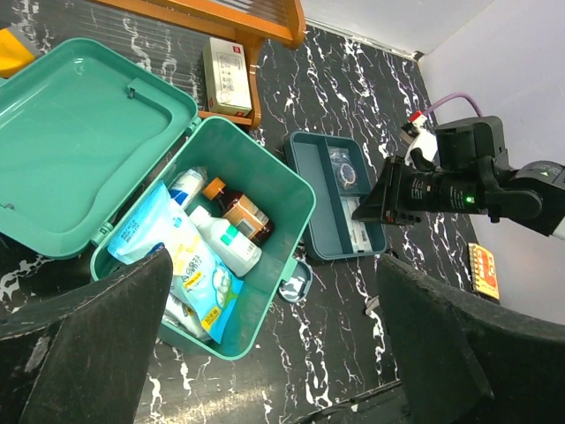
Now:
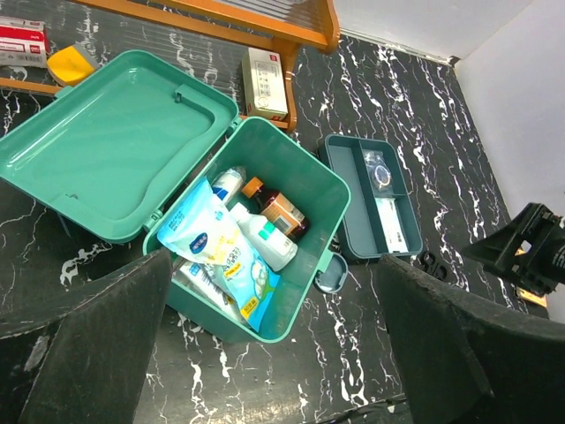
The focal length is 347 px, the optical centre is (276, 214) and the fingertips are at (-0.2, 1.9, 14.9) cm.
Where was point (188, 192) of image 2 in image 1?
[143, 199]
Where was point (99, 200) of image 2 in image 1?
[40, 211]
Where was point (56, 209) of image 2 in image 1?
out of view
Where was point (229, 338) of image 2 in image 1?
[189, 350]
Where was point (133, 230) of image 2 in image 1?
[80, 244]
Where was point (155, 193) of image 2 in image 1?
[106, 202]
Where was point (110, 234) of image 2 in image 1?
[54, 250]
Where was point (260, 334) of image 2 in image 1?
[223, 345]
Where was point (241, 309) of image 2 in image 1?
[202, 320]
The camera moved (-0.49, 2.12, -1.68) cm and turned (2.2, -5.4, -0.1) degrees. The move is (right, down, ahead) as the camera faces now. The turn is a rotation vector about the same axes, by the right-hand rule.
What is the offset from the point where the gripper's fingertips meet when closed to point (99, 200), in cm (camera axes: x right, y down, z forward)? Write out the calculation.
In image 1: (40, 211)
Lens distortion: small
Without the rotation = (40, 211) rotated by (-2.2, 5.4, 0.1) degrees = (85, 224)
Shift in y = 224 - 200 = 24 px
Pixels from centre = 224 - 214 = 10 px
Depth = (focal length * move down - pixels from centre * move ahead) / shift = (347 * 2.12 - 10 * (-1.68)) / 24 = (735.64 - (-16.8)) / 24 = 752.44 / 24 = 31.4 cm
Right of the camera = (x - centre x) * depth / focal length = (99 - 276) * 31.4 / 347 = -16.0 cm
Down from the camera = (y - centre y) * depth / focal length = (200 - 214) * 31.4 / 347 = -1.3 cm
Offset = (right, down, depth) - fingertips = (-16.0, -1.3, 31.4) - (-0.2, 1.9, 14.9) = (-15.8, -3.2, 16.5) cm
Between the fingers? no
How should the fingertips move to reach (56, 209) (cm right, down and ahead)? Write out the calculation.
In image 1: out of view, so can't triangulate
Depth ~ 29.3 cm
Right of the camera ~ -18.8 cm
Down from the camera ~ -0.4 cm
Offset = (right, down, depth) - fingertips = (-18.8, -0.4, 29.3) - (-0.2, 1.9, 14.9) = (-18.6, -2.3, 14.4) cm
Between the fingers? no
